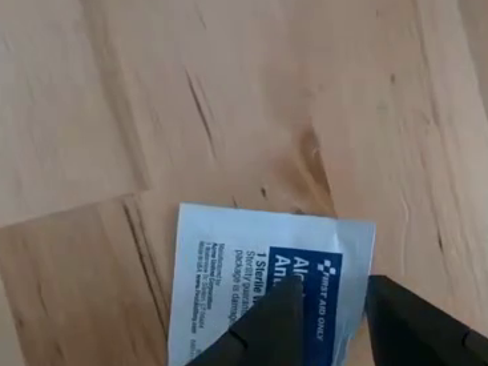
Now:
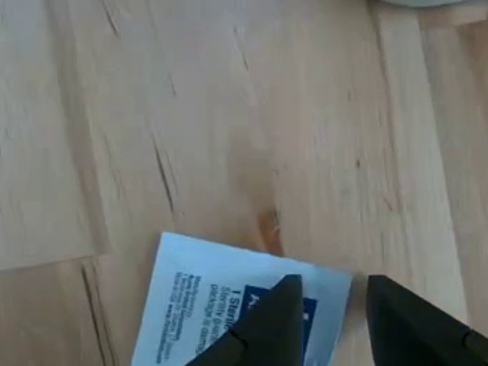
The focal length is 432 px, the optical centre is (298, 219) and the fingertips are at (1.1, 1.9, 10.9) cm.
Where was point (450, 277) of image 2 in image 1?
out of view
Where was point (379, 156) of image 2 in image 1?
[412, 70]
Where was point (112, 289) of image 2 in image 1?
[156, 225]
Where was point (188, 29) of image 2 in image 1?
out of view
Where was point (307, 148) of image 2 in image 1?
[341, 69]
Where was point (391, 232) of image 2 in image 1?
[430, 143]
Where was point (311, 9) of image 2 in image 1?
out of view
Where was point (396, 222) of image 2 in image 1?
[435, 133]
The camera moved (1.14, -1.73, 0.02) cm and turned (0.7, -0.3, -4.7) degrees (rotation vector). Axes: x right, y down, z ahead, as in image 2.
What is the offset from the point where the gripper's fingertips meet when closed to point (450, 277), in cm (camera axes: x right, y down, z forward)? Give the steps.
Same point in image 1: out of view, so can't triangulate
Depth by eye ~ 10.4 cm
Right of the camera = (x - centre x) * depth / focal length = (450 - 298) * 10.4 / 432 = 3.7 cm
Down from the camera = (y - centre y) * depth / focal length = (277 - 219) * 10.4 / 432 = 1.4 cm
From the fingertips = (right, down, depth) - fingertips = (3.7, 1.4, 10.4) - (1.1, 1.9, 10.9) = (2.6, -0.5, -0.5) cm
If I closed now, would that point be between the fingertips? maybe
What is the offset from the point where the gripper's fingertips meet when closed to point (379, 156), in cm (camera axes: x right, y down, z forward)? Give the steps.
Same point in image 1: (412, 70)
Lens distortion: small
Corrected for the turn = (412, 70) rotated by (-0.7, 0.3, 4.7) degrees = (426, 86)
Shift in y = 86 - 156 = -70 px
Pixels from centre = 86 - 219 = -133 px
Depth = (focal length * move down - pixels from centre * move ahead) / shift = (432 * (-1.73) - (-133) * 0.02) / (-70) = (-747.36 - (-2.66)) / (-70) = -744.7 / (-70) = 10.6 cm
Right of the camera = (x - centre x) * depth / focal length = (379 - 298) * 10.6 / 432 = 2.0 cm
Down from the camera = (y - centre y) * depth / focal length = (156 - 219) * 10.6 / 432 = -1.5 cm
From the fingertips = (right, down, depth) - fingertips = (2.0, -1.5, 10.6) - (1.1, 1.9, 10.9) = (0.9, -3.4, -0.3) cm
If I closed now, would that point be between the fingertips? no
